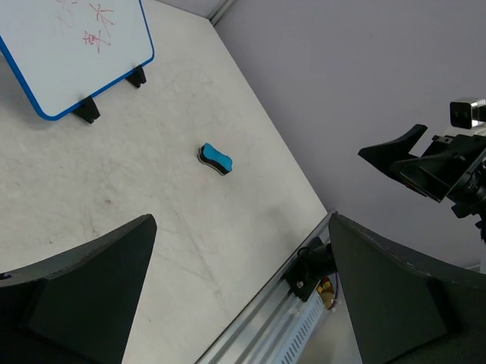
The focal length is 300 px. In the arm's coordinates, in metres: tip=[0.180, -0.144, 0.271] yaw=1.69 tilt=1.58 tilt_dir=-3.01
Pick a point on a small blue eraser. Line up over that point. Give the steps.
Small blue eraser: pixel (209, 155)
Going straight down, the gripper lands at: (63, 327)
Offset right in the image ≈ 0.139 m
Offset up in the image ≈ 0.330 m
Image right, in the arm's axes = (cos(yaw), sin(yaw)) = (cos(1.69), sin(1.69)) = (-0.119, 0.993)
Image up, in the arm's axes = (-sin(yaw), cos(yaw)) = (-0.993, -0.119)
Move = offset right × image right + offset up × image up = 0.139 × (-0.119, 0.993) + 0.330 × (-0.993, -0.119) = (-0.344, 0.099) m
New position = tip + move = (0.180, -0.144) + (-0.344, 0.099) = (-0.164, -0.045) m
Length of the move = √((-0.344)² + 0.099²) = 0.358 m
Lined up already (within 0.02 m)? 0.358 ≥ 0.02, so no
